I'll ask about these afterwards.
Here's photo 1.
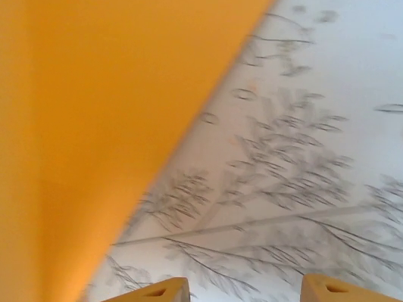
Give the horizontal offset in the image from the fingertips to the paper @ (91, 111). left: 6.4 cm
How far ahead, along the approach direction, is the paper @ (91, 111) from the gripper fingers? about 5.3 cm
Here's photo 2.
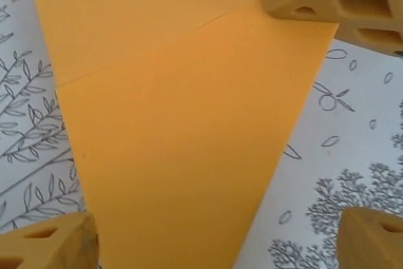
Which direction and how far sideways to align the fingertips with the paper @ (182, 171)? left: 0.9 cm
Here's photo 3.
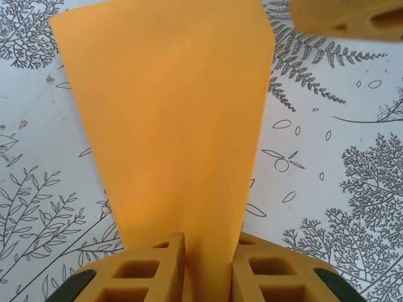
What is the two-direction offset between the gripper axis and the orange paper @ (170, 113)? left: 1.5 cm; up: 3.9 cm
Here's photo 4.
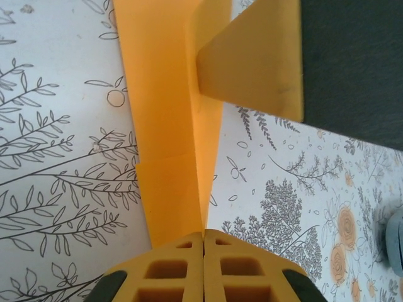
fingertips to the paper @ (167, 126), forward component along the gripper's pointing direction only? about 3.3 cm
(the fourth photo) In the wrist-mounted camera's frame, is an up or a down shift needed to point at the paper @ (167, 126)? up
